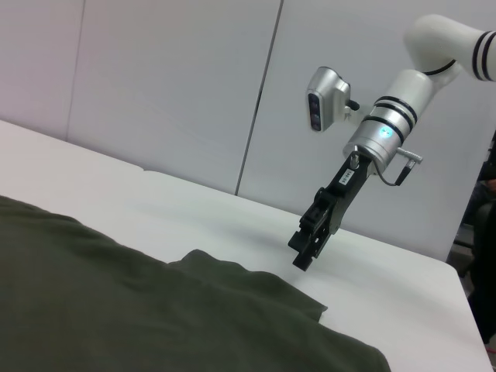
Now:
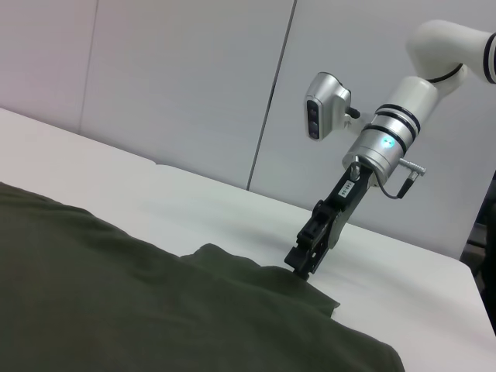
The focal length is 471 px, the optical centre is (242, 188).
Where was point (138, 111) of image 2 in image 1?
[126, 117]
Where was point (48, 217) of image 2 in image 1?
[35, 225]
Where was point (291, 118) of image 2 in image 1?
[279, 123]
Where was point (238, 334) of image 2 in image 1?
[226, 340]
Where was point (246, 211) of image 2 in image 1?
[234, 216]
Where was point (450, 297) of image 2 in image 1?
[437, 298]
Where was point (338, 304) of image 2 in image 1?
[326, 308]
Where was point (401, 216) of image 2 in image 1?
[388, 219]
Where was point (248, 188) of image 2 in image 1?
[236, 193]
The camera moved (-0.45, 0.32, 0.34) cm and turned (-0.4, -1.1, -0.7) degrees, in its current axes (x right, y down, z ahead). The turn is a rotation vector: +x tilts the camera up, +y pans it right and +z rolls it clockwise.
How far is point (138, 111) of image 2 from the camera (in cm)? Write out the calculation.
In image 1: (126, 117)
Lens distortion: small
Corrected for the turn = (126, 117) rotated by (0.4, 1.1, 0.7) degrees = (136, 113)
Shift in x = 136 - 138 = -2 px, too small to triangulate
Depth by eye: about 90.7 cm
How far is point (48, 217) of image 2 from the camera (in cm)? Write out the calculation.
In image 1: (35, 225)
Lens distortion: small
Corrected for the turn = (35, 225) rotated by (0.4, 1.1, 0.7) degrees = (45, 219)
Shift in x = 45 - 48 = -3 px, too small to triangulate
Depth by eye: about 55.5 cm
